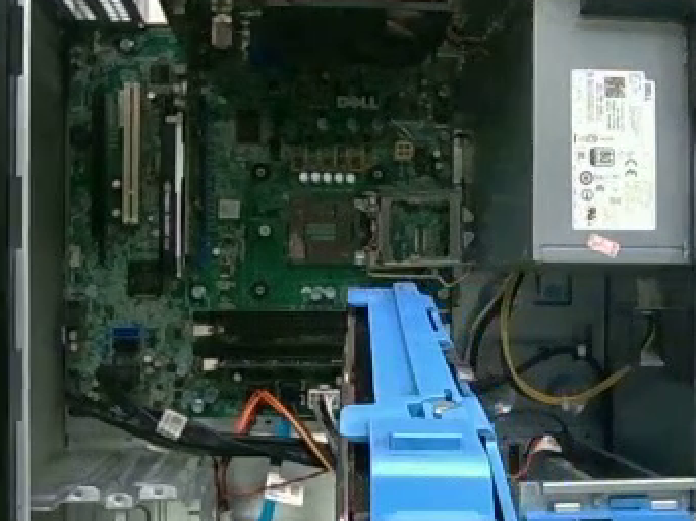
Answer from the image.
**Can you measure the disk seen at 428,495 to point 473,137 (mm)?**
~428 mm

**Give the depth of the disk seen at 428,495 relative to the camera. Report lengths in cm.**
~10 cm

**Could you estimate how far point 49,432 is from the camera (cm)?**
~47 cm

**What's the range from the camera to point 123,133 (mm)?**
~507 mm

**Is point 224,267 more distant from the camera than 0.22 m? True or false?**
true

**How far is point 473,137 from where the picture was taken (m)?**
~0.51 m

